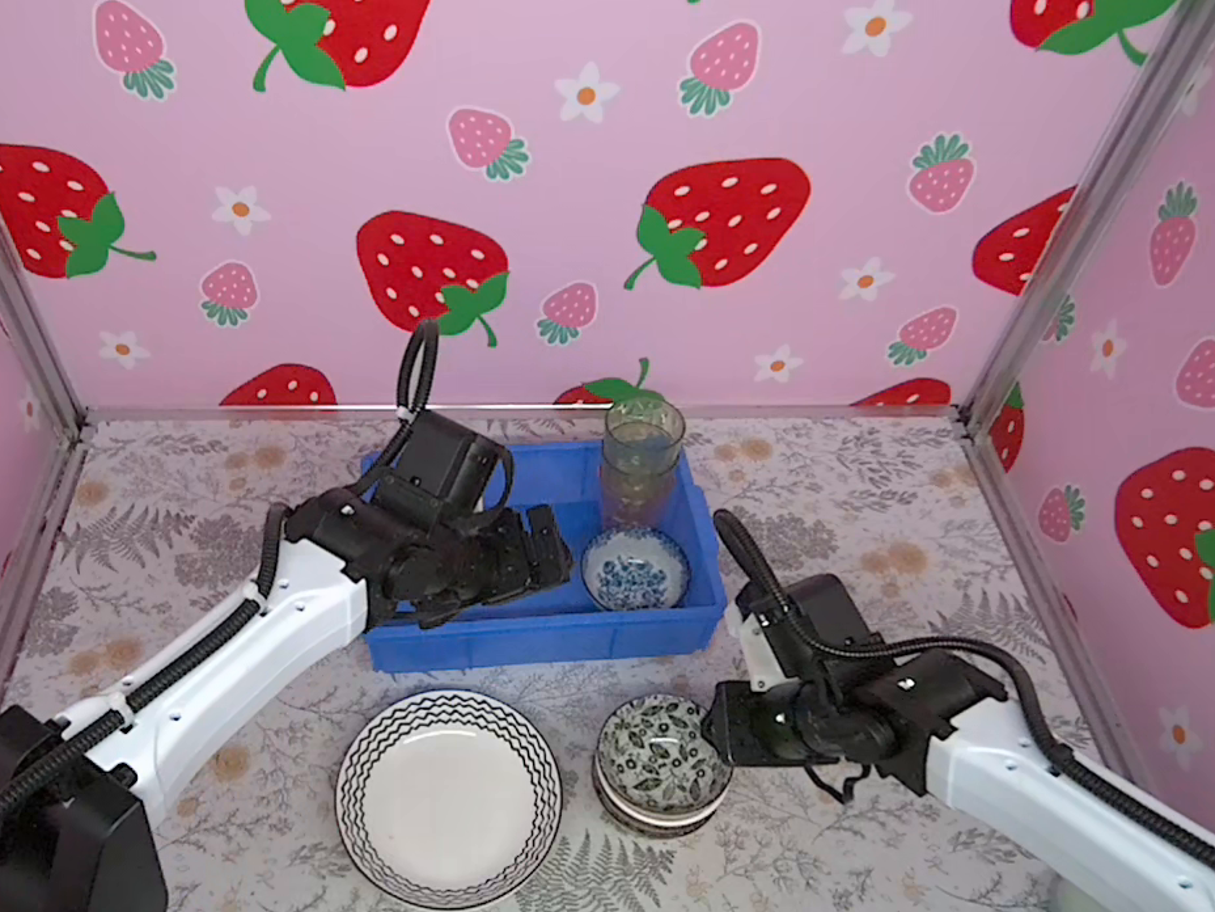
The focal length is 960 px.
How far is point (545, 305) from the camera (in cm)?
115.6
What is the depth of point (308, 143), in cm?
99.9
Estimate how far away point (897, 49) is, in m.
0.924
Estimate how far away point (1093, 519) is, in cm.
106.7
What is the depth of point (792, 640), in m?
0.672
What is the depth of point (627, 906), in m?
0.853
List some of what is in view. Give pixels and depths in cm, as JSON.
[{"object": "yellow transparent cup", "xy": [640, 480], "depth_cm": 100.9}, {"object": "white plate with patterned rim", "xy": [445, 798], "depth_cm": 89.0}]
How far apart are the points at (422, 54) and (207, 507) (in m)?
0.564
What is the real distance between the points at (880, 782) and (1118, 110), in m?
0.714
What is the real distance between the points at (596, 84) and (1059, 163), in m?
0.512
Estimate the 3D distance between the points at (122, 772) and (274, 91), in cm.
74.0
